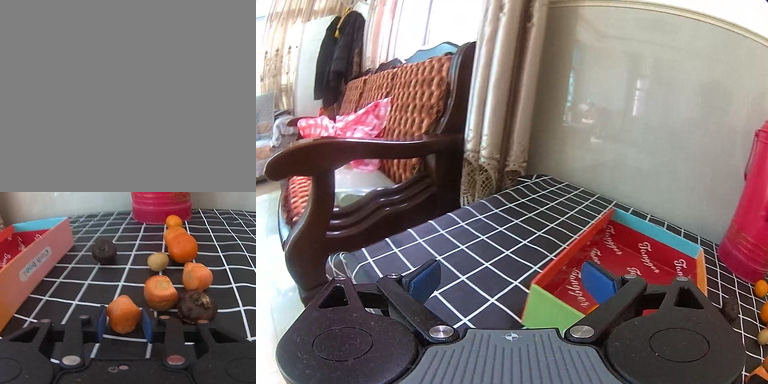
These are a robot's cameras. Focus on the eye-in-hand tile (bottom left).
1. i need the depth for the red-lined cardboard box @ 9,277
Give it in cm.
17.9 centimeters or so.
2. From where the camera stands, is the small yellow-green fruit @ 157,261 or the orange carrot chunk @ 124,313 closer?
The orange carrot chunk, I think.
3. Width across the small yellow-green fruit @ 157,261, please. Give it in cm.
Around 2.7 centimeters across.
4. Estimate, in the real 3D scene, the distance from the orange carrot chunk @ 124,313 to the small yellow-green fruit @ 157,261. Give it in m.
Straight line: 0.107 meters.
